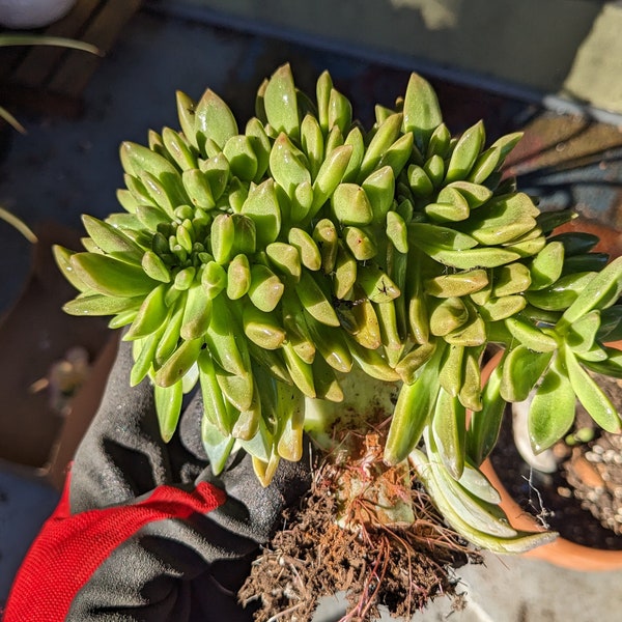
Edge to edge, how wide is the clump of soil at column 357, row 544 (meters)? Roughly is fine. 0.09 meters
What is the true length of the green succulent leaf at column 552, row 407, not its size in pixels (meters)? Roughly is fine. 0.04 meters
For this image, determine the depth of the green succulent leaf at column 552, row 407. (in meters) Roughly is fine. 0.36 meters
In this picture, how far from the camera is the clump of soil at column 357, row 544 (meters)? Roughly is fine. 0.38 meters
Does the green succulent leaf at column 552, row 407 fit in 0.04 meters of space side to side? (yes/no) yes
